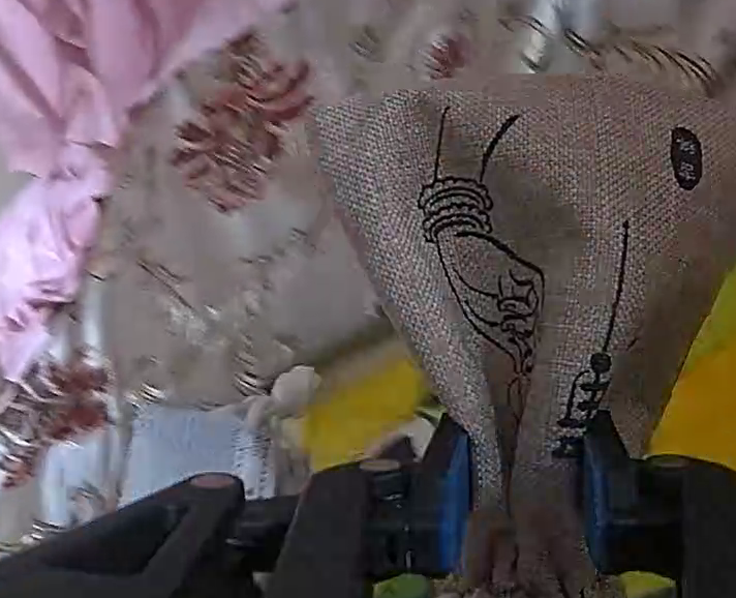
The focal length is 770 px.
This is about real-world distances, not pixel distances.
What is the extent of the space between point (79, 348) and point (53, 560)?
56.8 centimetres

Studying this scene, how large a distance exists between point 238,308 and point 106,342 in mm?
143

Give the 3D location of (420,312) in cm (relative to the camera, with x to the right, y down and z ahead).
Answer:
(0.8, 0.2, 12.3)

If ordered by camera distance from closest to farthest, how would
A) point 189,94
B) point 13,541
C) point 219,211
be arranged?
point 13,541, point 219,211, point 189,94

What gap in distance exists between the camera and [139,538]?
8.3 cm

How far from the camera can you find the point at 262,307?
1.644ft

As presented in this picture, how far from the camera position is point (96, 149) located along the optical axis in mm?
889

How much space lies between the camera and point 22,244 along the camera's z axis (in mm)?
808

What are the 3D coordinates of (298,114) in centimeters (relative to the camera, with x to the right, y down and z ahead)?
(-5.5, -13.8, 57.1)

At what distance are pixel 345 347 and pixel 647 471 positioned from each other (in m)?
0.35

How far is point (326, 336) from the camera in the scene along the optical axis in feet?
1.51

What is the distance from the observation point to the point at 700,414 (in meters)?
0.26

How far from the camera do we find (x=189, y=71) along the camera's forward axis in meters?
0.70

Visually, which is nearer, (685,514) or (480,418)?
(685,514)

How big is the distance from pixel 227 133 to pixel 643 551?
22.49 inches

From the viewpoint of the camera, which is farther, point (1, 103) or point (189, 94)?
point (1, 103)

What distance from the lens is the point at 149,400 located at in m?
0.53

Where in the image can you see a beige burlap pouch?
(543,232)
